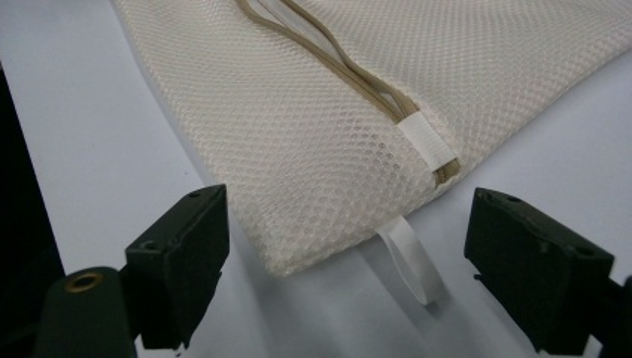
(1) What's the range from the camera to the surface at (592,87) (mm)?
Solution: 158 millimetres
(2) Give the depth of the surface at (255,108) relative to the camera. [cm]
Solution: 15.0 centimetres
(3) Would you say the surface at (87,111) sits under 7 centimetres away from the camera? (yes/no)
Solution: no
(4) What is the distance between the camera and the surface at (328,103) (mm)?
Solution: 146 millimetres
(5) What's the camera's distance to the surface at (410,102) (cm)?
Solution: 13.5 centimetres
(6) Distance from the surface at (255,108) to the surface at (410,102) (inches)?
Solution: 2.7 inches
